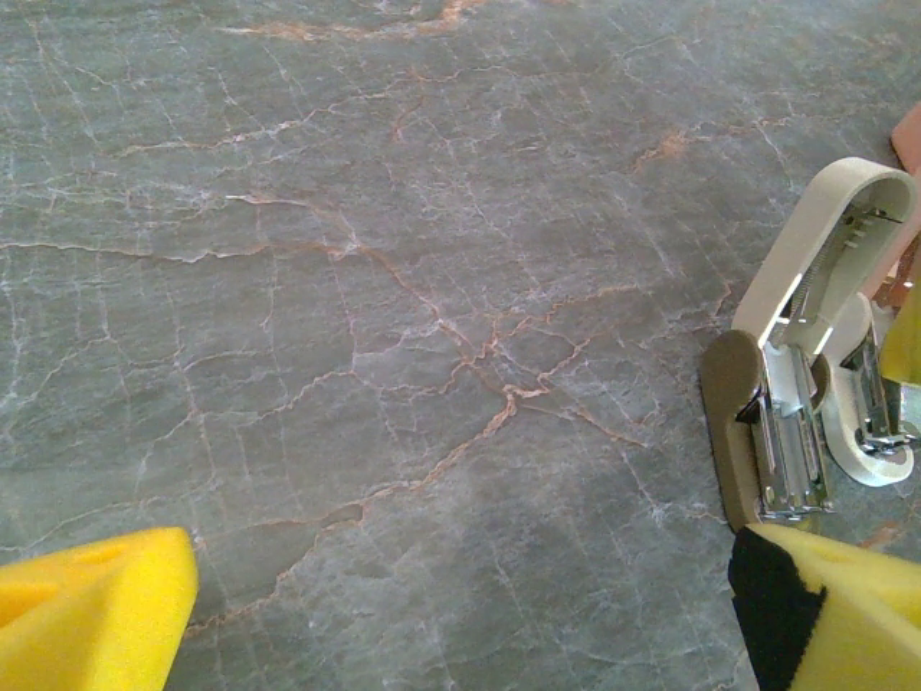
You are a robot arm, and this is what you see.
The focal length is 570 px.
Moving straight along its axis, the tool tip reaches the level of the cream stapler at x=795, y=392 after 8 centimeters.
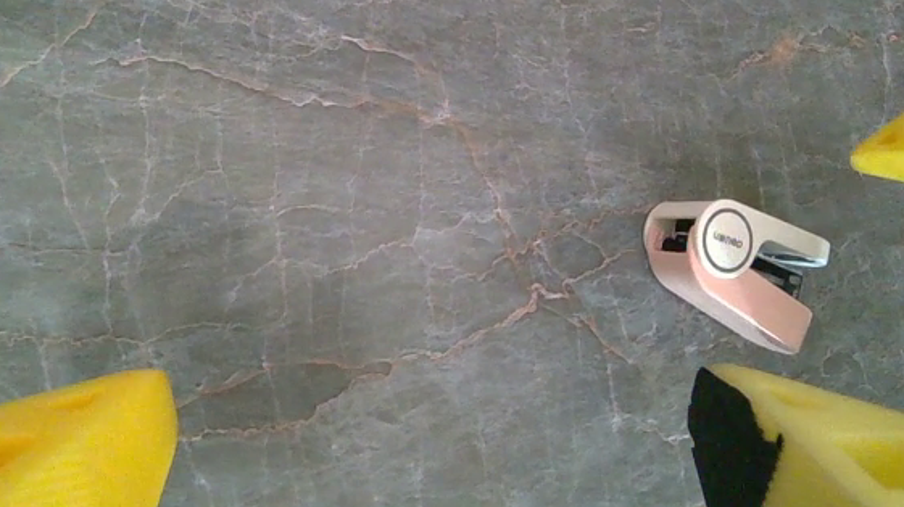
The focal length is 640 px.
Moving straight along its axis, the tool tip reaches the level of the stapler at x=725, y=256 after 10 centimeters.
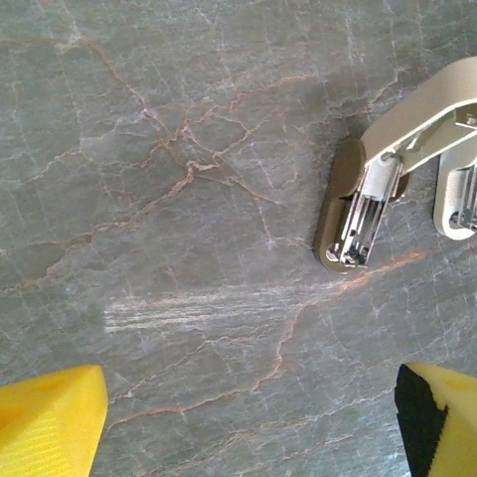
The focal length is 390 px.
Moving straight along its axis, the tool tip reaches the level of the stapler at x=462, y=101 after 6 centimeters.
